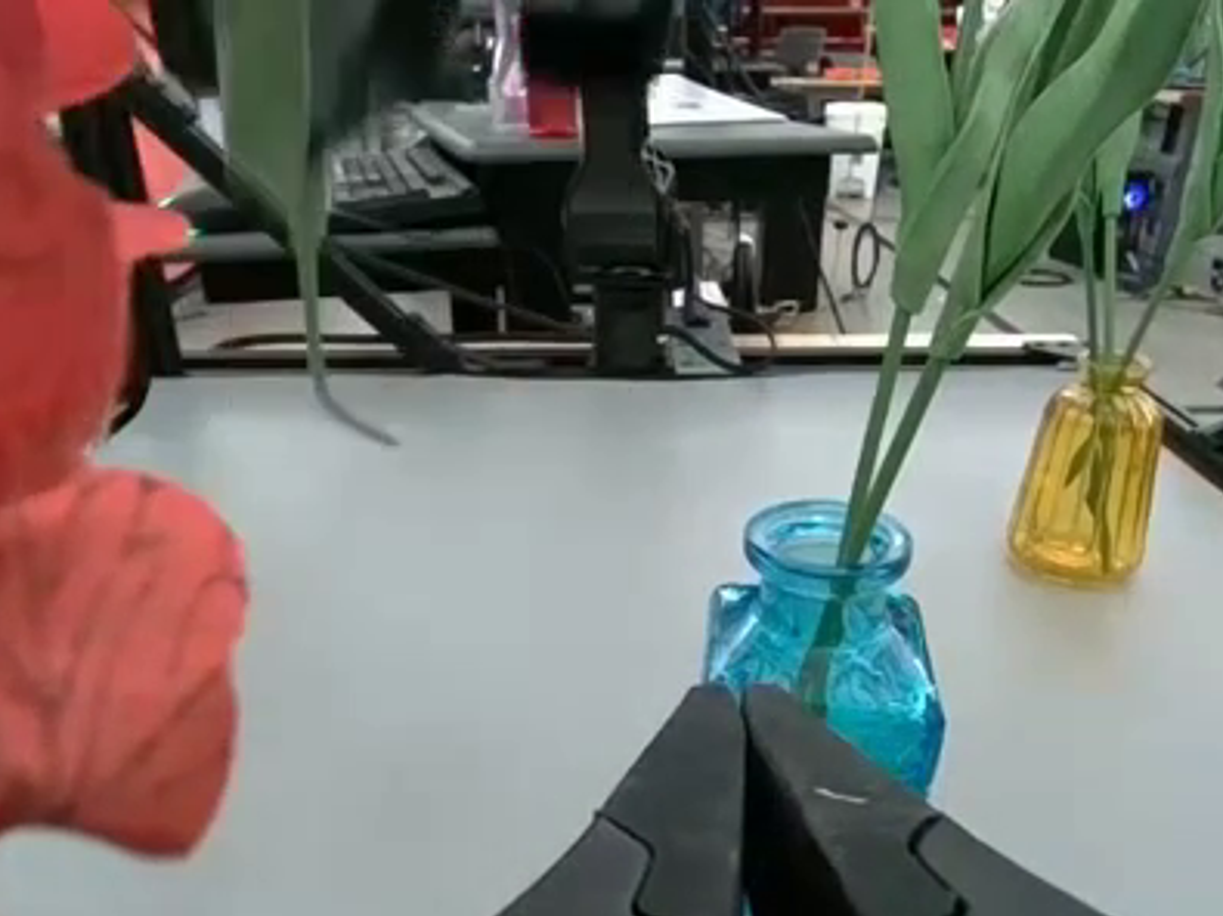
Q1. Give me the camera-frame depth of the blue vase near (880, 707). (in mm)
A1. 274 mm

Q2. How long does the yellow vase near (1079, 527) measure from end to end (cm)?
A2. 10.8 cm

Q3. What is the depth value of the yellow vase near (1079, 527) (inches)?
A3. 20.1 in

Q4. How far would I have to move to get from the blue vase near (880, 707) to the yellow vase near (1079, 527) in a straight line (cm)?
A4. 28.8 cm

